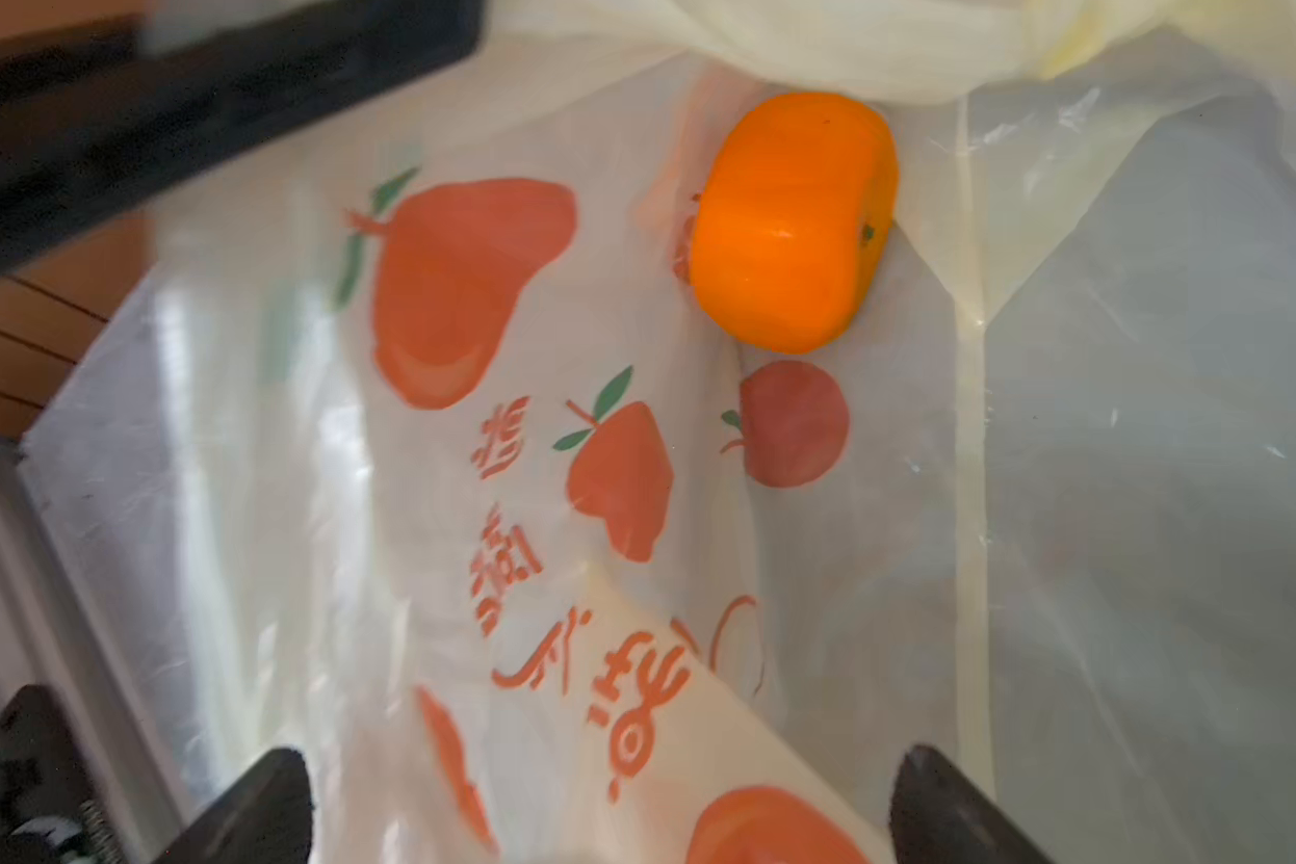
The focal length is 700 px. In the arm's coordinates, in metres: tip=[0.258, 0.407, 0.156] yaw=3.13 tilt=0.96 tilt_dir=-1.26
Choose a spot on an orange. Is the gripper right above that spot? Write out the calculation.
Orange: pixel (792, 231)
Spot straight below the gripper: (791, 759)
Offset right in the picture ≈ 0.023 m
Offset up in the picture ≈ 0.140 m
Picture right, in the arm's axes = (cos(yaw), sin(yaw)) = (cos(3.13), sin(3.13)) = (-1.000, 0.012)
Picture up, in the arm's axes = (-sin(yaw), cos(yaw)) = (-0.012, -1.000)
Move = offset right × picture right + offset up × picture up = 0.023 × (-1.000, 0.012) + 0.140 × (-0.012, -1.000) = (-0.025, -0.140) m
New position = tip + move = (0.258, 0.407) + (-0.025, -0.140) = (0.233, 0.267) m
Distance to move = √((-0.025)² + (-0.140)²) = 0.142 m
Lined up (within 0.02 m)? 0.142 ≥ 0.02, so no
